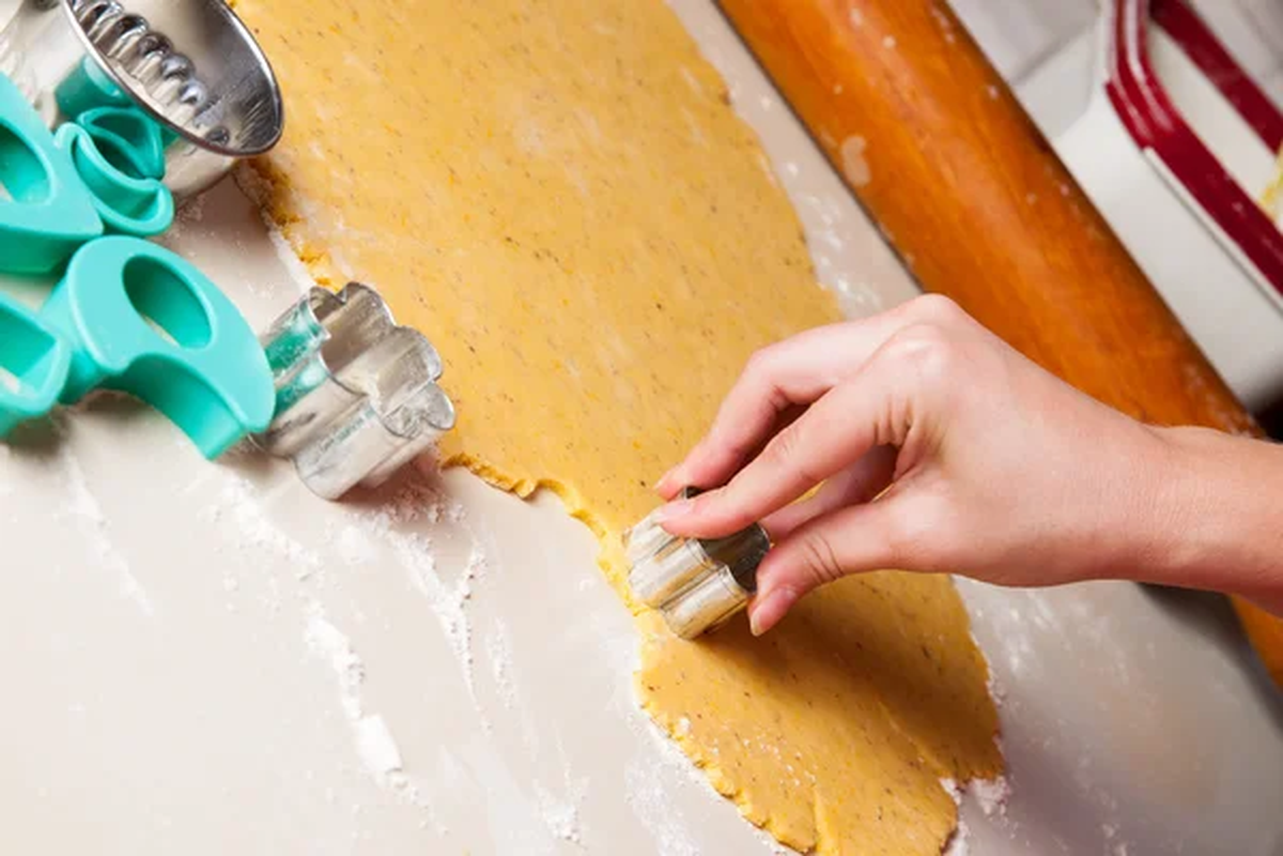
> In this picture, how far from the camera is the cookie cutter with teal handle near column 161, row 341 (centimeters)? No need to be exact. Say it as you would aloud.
Fifty-two centimetres
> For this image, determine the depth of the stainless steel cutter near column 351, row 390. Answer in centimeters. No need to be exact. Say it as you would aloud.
Fifty-three centimetres
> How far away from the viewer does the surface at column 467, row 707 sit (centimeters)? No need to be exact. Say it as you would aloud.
Fifty-five centimetres
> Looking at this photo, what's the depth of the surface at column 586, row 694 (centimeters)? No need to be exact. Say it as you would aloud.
Fifty-nine centimetres
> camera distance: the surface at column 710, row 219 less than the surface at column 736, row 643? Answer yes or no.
No
